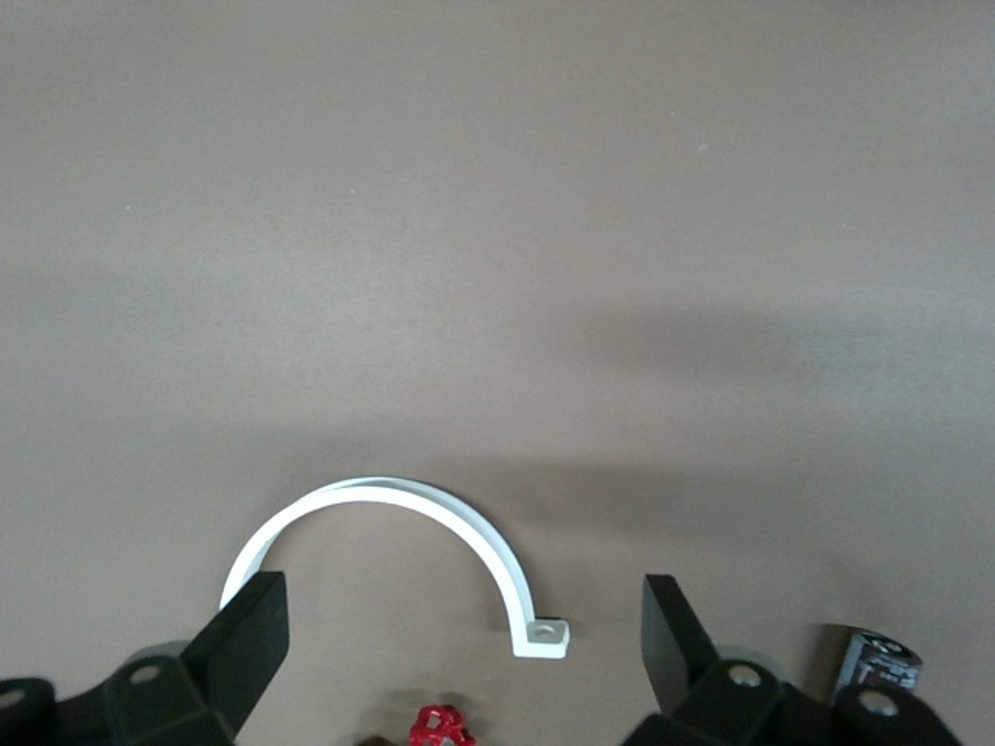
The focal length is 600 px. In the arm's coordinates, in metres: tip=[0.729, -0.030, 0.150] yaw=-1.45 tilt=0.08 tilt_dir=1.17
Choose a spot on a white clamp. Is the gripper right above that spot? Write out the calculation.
White clamp: pixel (485, 541)
Where the gripper would land: (503, 483)
Offset right in the image ≈ -0.007 m
Offset up in the image ≈ -0.023 m
Image right, in the arm's axes = (cos(yaw), sin(yaw)) = (cos(-1.45), sin(-1.45)) = (0.121, -0.993)
Image up, in the arm's axes = (-sin(yaw), cos(yaw)) = (0.993, 0.121)
Move = offset right × image right + offset up × image up = -0.007 × (0.121, -0.993) + (-0.023) × (0.993, 0.121) = (-0.024, 0.004) m
Target = tip + move = (0.729, -0.030) + (-0.024, 0.004) = (0.705, -0.026) m
Distance to move = √((-0.024)² + 0.004²) = 0.024 m
Lined up (within 0.02 m)? 0.024 ≥ 0.02, so no
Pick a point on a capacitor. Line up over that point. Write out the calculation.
Capacitor: pixel (871, 665)
Where the gripper would land: (503, 483)
Offset right in the image ≈ 0.177 m
Offset up in the image ≈ -0.084 m
Image right, in the arm's axes = (cos(yaw), sin(yaw)) = (cos(-1.45), sin(-1.45)) = (0.121, -0.993)
Image up, in the arm's axes = (-sin(yaw), cos(yaw)) = (0.993, 0.121)
Move = offset right × image right + offset up × image up = 0.177 × (0.121, -0.993) + (-0.084) × (0.993, 0.121) = (-0.062, -0.186) m
Target = tip + move = (0.729, -0.030) + (-0.062, -0.186) = (0.667, -0.216) m
Distance to move = √((-0.062)² + (-0.186)²) = 0.196 m
Already lined up (within 0.02 m)? 0.196 ≥ 0.02, so no
